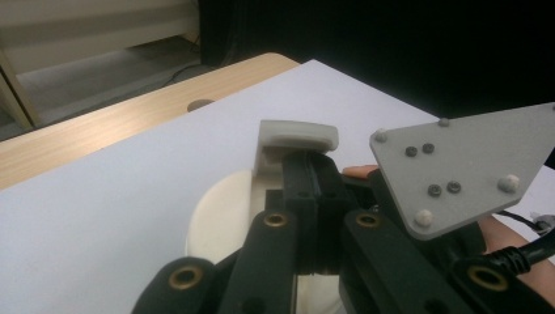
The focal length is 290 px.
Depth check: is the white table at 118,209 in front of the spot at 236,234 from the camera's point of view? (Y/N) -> N
